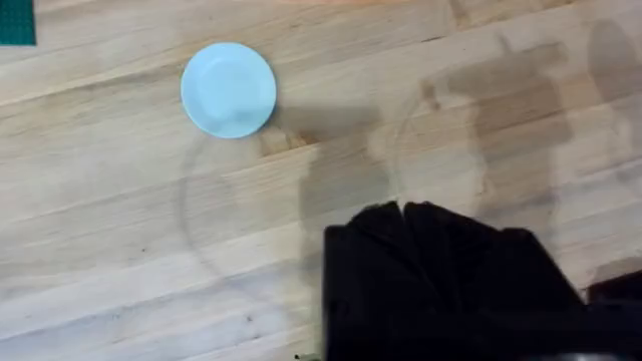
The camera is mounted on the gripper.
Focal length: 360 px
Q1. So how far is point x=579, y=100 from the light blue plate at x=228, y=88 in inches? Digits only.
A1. 18.1

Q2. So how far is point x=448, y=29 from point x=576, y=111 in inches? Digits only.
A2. 8.1

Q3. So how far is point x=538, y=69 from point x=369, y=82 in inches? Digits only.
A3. 8.8

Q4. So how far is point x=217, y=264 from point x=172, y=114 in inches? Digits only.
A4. 7.7

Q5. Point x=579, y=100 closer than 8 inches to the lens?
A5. No

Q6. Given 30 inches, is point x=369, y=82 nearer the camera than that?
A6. Yes

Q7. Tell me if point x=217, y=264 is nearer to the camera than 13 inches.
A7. No

